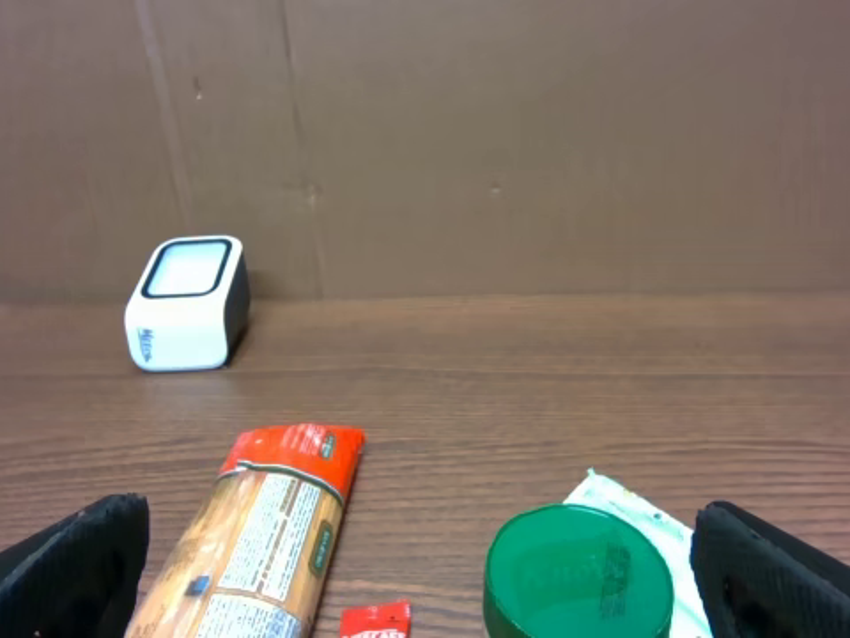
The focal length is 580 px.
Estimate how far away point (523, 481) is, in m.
0.364
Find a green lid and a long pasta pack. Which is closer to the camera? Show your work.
Green lid: at (576, 573), depth ≈ 19.7 cm
Long pasta pack: at (238, 587), depth ≈ 26.1 cm
Compare the depths: 19.7 < 26.1
Closer: green lid
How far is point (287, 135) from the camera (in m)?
0.586
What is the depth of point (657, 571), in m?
0.196
